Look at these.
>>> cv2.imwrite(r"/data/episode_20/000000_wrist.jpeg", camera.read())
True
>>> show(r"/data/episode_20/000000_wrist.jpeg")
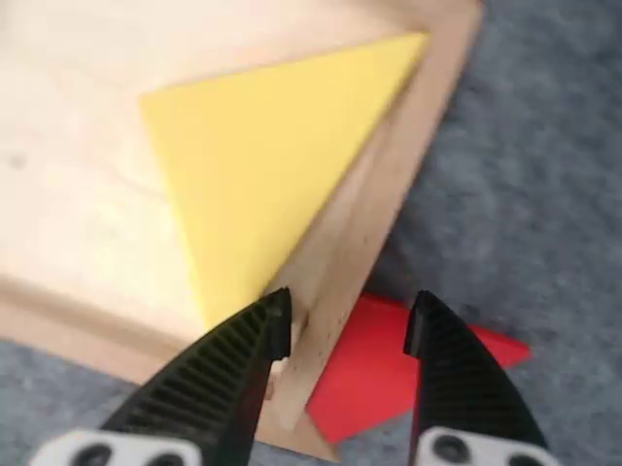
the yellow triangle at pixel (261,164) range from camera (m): 0.115
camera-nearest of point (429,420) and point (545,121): point (429,420)
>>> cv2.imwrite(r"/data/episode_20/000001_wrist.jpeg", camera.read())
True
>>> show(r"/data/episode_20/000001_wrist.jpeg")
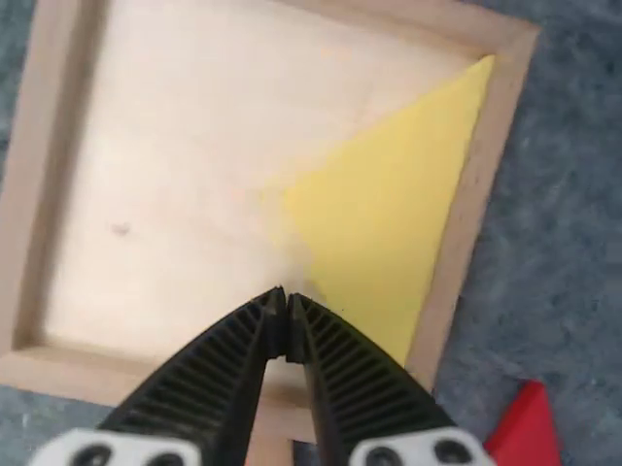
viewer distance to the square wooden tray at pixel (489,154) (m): 0.124
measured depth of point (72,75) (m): 0.119
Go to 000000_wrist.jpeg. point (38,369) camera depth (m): 0.138
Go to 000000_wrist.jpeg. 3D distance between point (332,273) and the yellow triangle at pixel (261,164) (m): 0.036
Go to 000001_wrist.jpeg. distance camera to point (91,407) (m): 0.135
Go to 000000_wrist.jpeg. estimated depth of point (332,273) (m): 0.123
